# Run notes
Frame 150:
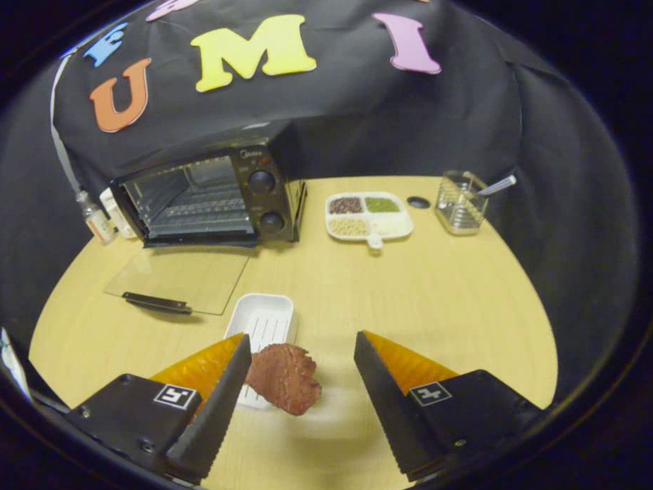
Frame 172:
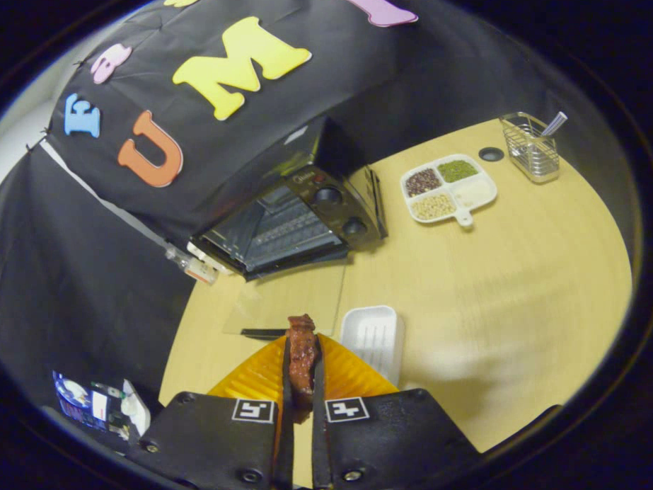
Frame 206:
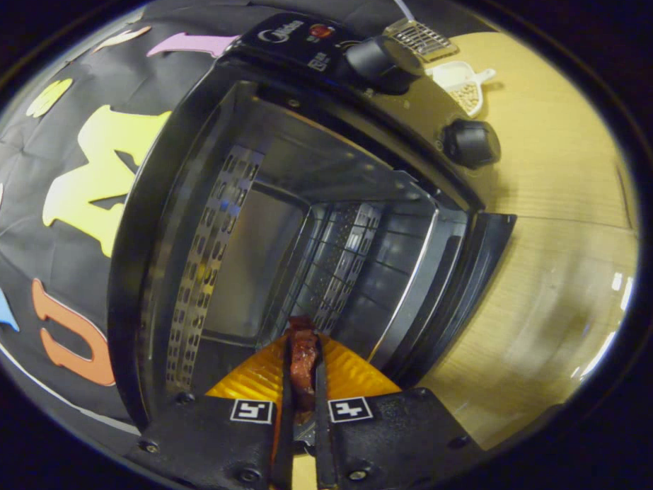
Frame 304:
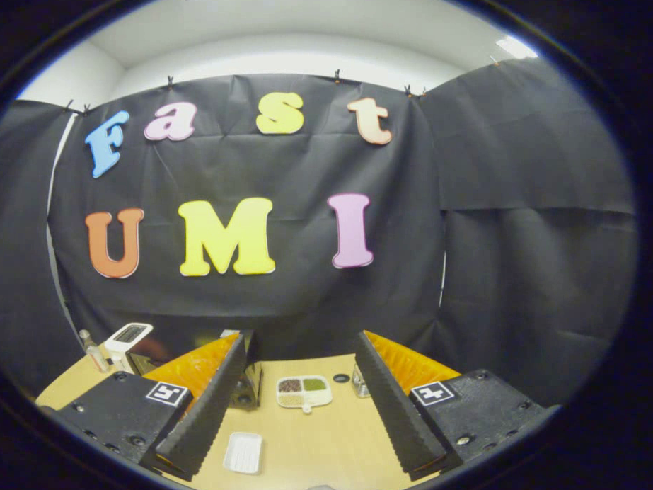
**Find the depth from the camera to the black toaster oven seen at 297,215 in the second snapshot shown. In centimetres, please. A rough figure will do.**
roughly 49 centimeters

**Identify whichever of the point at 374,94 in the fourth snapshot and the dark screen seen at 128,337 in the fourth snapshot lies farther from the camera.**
the point at 374,94 in the fourth snapshot

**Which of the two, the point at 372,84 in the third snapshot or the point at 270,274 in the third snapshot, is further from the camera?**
the point at 270,274 in the third snapshot

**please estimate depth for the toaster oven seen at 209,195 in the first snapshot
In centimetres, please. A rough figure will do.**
roughly 46 centimeters

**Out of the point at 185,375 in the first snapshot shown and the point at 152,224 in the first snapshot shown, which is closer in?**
the point at 185,375 in the first snapshot shown

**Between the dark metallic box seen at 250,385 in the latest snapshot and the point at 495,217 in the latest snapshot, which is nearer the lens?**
the dark metallic box seen at 250,385 in the latest snapshot

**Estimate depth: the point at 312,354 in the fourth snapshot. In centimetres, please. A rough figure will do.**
roughly 77 centimeters

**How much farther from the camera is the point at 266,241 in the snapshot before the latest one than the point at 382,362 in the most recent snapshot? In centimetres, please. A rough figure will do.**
18 centimeters

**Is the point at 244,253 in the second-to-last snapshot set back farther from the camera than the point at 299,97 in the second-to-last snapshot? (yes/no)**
yes

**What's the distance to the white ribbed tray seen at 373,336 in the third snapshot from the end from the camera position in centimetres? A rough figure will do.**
roughly 26 centimeters

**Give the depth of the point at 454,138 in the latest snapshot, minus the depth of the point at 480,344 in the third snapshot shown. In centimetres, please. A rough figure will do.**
67 centimeters

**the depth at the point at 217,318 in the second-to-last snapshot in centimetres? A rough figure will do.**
roughly 26 centimeters

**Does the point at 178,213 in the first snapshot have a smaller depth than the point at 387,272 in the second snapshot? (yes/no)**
no

